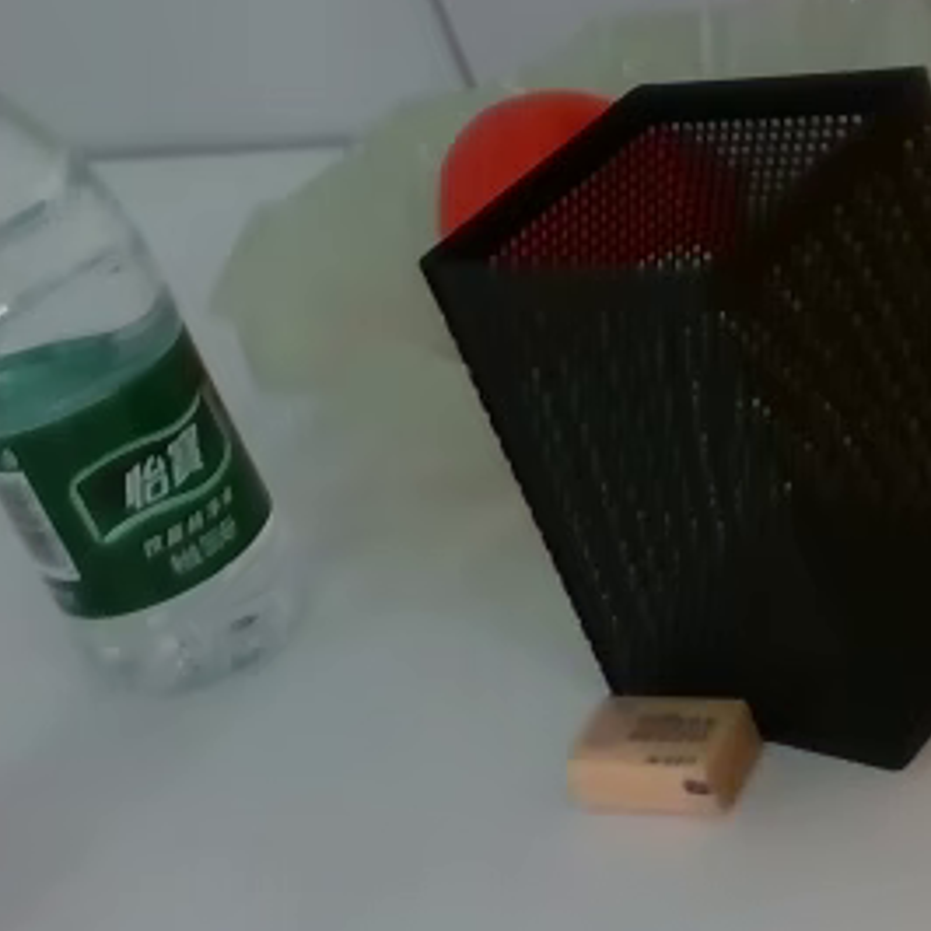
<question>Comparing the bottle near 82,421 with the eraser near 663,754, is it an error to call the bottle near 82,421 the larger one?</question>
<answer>no</answer>
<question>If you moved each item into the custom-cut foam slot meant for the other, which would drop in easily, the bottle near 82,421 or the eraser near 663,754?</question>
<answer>the eraser</answer>
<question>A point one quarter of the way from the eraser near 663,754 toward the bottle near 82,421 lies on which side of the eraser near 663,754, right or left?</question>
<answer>left</answer>
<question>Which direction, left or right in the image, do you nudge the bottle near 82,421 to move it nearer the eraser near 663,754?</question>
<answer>right</answer>
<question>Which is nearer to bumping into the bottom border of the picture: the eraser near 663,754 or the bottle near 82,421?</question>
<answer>the eraser</answer>
